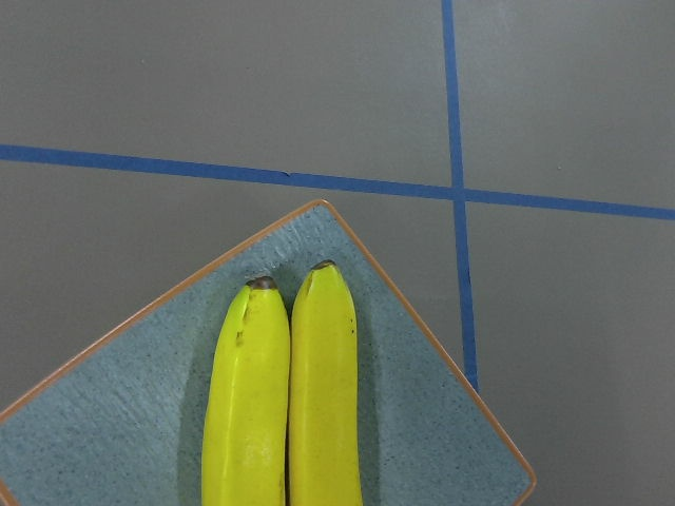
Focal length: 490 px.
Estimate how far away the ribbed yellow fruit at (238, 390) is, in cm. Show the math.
Actual span ~ 3.8 cm
Endpoints: (210, 390), (287, 392)
Span in the image = sqrt((287 - 210)**2 + (392 - 390)**2) = 77 px
Distance from the camera = focal length * actual span / span in the image = 490 * 3.8 / 77 = 24.2 cm
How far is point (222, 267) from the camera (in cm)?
26.6
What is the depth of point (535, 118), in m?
0.42
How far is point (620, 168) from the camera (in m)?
0.43
